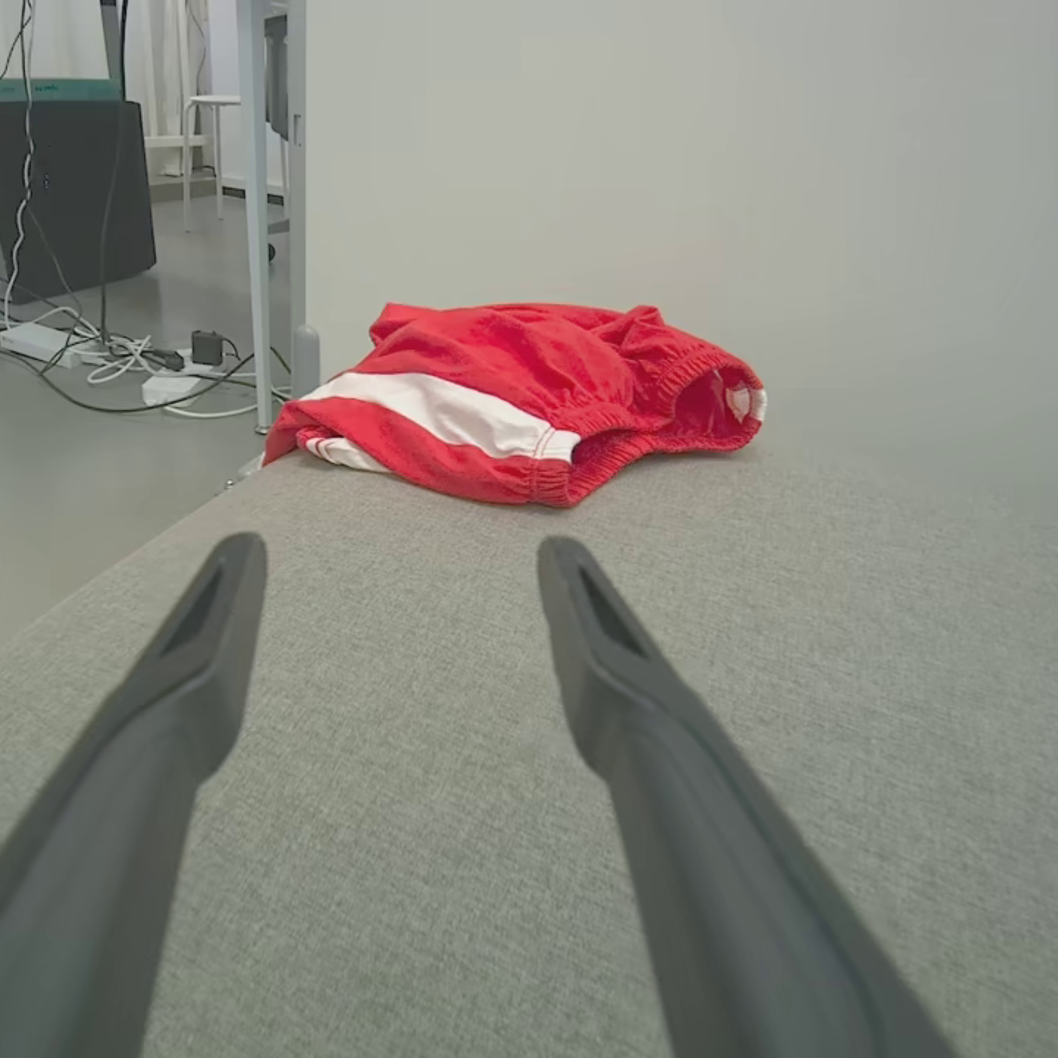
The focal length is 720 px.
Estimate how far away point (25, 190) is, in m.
1.680
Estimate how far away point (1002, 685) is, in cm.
26.4
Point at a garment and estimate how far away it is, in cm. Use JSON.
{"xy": [516, 401], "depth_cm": 37.6}
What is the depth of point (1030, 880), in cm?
19.9
